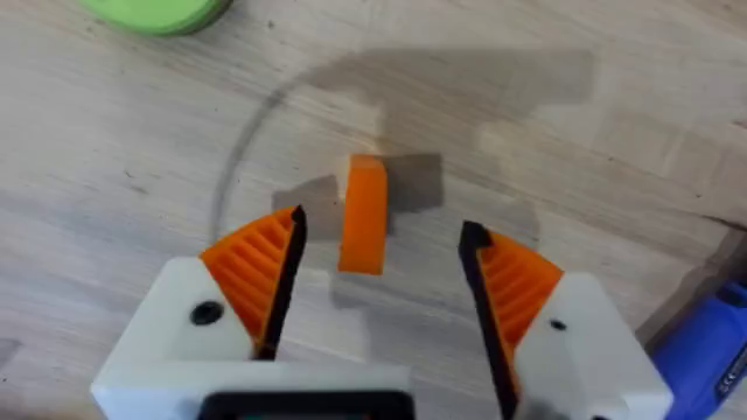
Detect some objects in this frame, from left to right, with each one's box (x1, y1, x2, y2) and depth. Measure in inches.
1. orange rectangular block: [338, 155, 388, 275], 7.6 in
2. blue plastic tool: [651, 282, 747, 420], 10.6 in

